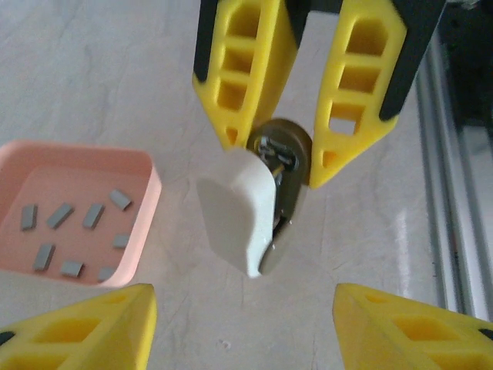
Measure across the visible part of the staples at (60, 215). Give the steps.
Physical size ~ 2.8 cm
Opposite edges: (49, 226), (70, 206)
Apparent size = sqrt((70 - 49)**2 + (226 - 206)**2) = 29 px
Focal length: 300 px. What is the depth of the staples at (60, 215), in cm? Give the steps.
Distance = focal length * physical size / apparent size = 300 * 2.8 / 29 = 29.0 cm
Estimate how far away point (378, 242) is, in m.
0.272
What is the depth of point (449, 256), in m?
0.261
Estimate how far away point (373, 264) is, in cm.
26.4
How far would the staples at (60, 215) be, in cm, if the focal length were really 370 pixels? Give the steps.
Distance = focal length * physical size / apparent size = 370 * 2.8 / 29 = 35.7 cm
